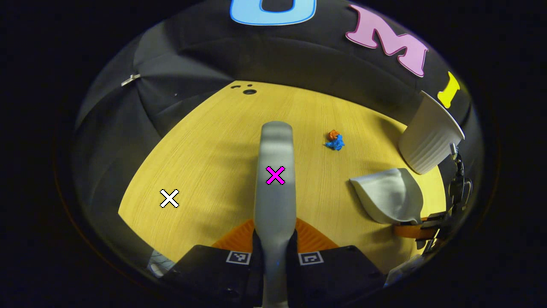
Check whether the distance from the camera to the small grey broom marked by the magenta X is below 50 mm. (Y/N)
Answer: N
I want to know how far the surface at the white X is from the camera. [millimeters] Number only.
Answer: 205
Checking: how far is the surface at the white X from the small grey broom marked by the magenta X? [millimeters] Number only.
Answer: 240
